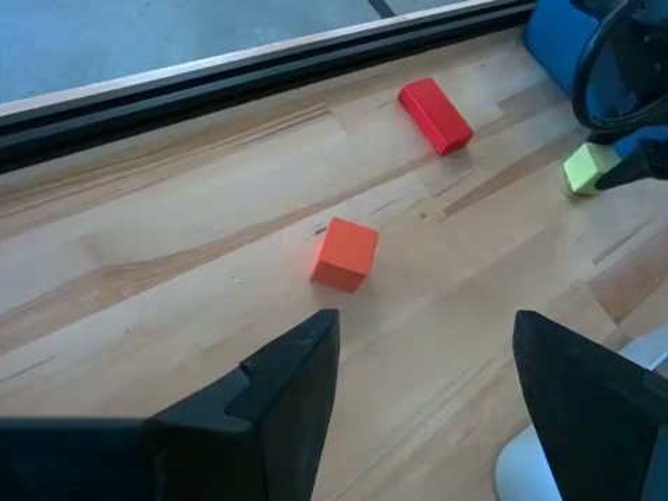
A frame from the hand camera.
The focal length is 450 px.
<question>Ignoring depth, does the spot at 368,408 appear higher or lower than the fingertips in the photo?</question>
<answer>Lower</answer>
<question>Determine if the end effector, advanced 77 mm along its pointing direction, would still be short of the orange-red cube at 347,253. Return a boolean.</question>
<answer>True</answer>
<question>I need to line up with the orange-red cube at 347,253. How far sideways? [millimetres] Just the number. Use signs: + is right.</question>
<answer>-37</answer>
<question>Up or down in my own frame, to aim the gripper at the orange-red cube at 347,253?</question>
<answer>down</answer>
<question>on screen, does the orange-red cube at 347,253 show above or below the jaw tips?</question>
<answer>Above</answer>
